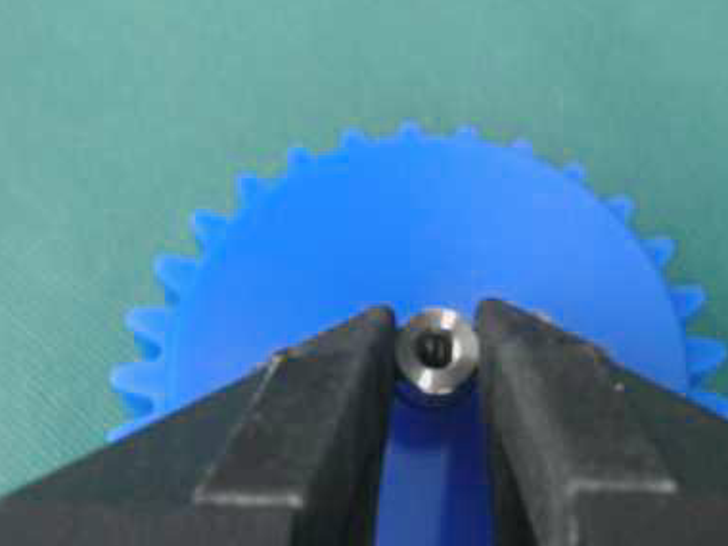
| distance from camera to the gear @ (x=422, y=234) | 6.7 inches |
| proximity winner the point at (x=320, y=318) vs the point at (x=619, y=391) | the point at (x=619, y=391) |
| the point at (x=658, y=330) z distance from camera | 6.7 inches |
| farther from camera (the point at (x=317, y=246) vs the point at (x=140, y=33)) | the point at (x=140, y=33) |
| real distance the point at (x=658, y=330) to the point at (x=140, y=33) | 4.0 inches |
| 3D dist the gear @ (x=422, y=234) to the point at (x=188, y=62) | 2.5 inches |
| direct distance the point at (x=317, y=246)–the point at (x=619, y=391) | 2.7 inches |
